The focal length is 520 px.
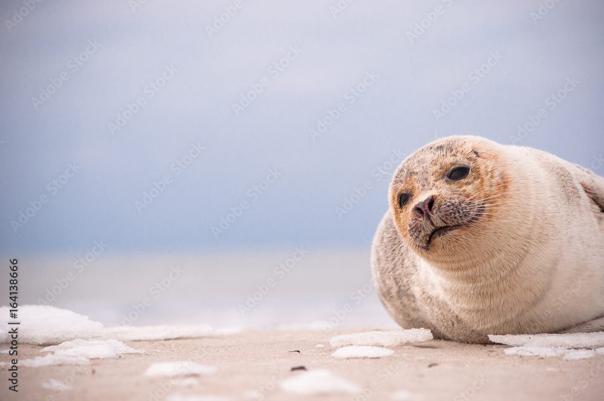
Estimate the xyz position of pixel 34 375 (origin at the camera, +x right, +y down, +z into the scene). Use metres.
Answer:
(-1.52, 0.99, 2.94)

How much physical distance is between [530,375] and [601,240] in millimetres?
1778

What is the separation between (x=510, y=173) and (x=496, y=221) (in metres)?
0.40

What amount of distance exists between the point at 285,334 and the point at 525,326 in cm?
290

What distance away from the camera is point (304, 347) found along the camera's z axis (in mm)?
4418

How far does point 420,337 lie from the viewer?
15.2ft

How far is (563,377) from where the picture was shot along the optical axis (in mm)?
2830

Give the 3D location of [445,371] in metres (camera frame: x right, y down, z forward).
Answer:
(0.81, 0.97, 2.93)

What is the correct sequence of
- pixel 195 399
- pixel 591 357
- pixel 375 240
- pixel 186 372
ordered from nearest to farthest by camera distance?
pixel 195 399
pixel 186 372
pixel 591 357
pixel 375 240

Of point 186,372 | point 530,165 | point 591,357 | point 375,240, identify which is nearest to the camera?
point 186,372

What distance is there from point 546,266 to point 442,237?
889 mm

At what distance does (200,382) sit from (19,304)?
153 inches

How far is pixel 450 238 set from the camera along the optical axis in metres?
3.62

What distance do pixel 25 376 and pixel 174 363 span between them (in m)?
0.82

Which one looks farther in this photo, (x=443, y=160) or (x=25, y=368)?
(x=443, y=160)

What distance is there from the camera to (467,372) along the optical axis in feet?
9.48

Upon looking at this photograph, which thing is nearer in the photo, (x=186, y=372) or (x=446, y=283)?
(x=186, y=372)

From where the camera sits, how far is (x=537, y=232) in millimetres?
3816

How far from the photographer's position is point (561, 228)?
3.91 metres

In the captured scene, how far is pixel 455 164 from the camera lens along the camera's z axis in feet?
12.4

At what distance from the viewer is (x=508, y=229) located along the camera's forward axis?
3.69 metres

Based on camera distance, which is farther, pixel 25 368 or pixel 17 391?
pixel 25 368

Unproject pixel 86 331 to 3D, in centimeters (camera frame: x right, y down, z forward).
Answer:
(-195, 119, 468)
